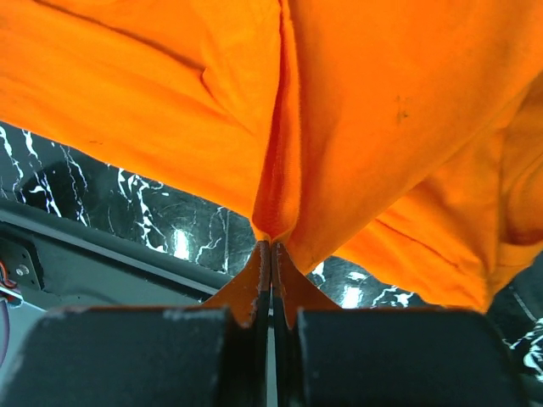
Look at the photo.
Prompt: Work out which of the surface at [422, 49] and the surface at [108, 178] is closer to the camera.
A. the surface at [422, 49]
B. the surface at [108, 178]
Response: A.

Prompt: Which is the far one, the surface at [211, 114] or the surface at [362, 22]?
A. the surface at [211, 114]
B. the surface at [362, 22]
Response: A.

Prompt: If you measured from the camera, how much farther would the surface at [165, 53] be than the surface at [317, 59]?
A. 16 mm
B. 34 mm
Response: B.

